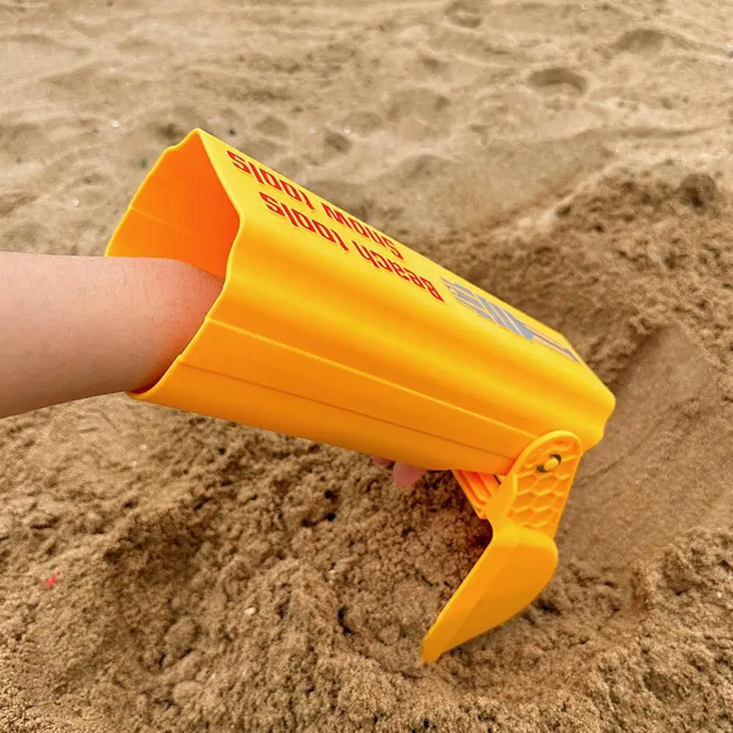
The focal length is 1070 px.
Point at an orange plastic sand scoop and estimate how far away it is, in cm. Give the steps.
Pixel: (371, 356)
Edges: (147, 177), (562, 511)
Size in the image = sqrt((562 - 147)^2 + (511 - 177)^2) = 533 px
Physical size: about 24.3 cm
Depth = focal length * physical size / size in the image = 1070 * 24.3 / 533 = 48.8 cm
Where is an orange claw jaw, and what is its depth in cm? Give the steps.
Pixel: (512, 541)
Edges: (435, 660), (562, 431)
Size in the image = sqrt((562 - 435)^2 + (660 - 431)^2) = 262 px
Physical size: about 13.3 cm
Depth = focal length * physical size / size in the image = 1070 * 13.3 / 262 = 54.3 cm
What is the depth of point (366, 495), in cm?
62.1
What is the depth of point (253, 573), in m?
0.58
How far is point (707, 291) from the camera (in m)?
0.67
